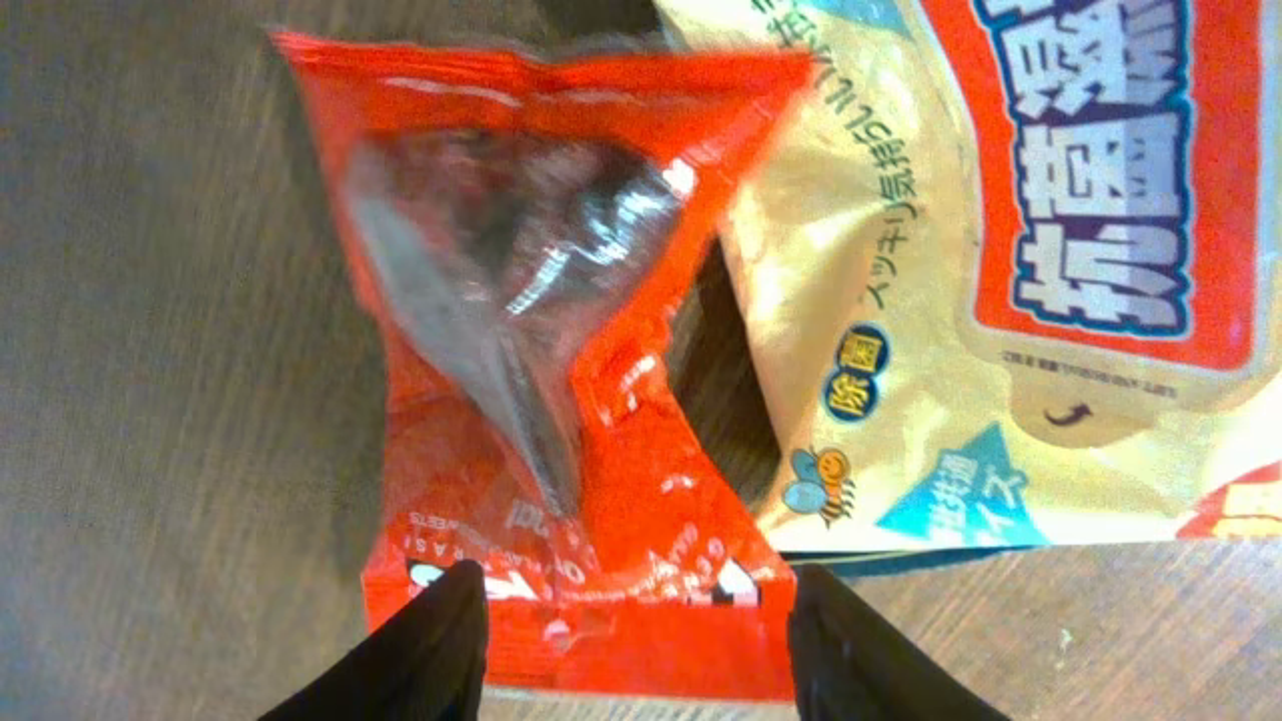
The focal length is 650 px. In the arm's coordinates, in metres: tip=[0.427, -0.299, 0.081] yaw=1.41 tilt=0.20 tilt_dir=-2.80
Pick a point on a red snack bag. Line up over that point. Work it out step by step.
Red snack bag: at (523, 171)
Spot straight below the gripper: (658, 463)
Offset right in the image ~ -0.027 m
Offset up in the image ~ 0.061 m
Image right, in the arm's axes = (cos(yaw), sin(yaw)) = (cos(1.41), sin(1.41)) = (0.160, 0.987)
Image up, in the arm's axes = (-sin(yaw), cos(yaw)) = (-0.987, 0.160)
Move = offset right * image right + offset up * image up = -0.027 * (0.160, 0.987) + 0.061 * (-0.987, 0.160) = (-0.065, -0.017) m
New position = tip + move = (0.427, -0.299) + (-0.065, -0.017) = (0.362, -0.316) m
Distance to move = sqrt((-0.065)**2 + (-0.017)**2) = 0.067 m
Already lined up (within 0.02 m)? 0.067 >= 0.02, so no
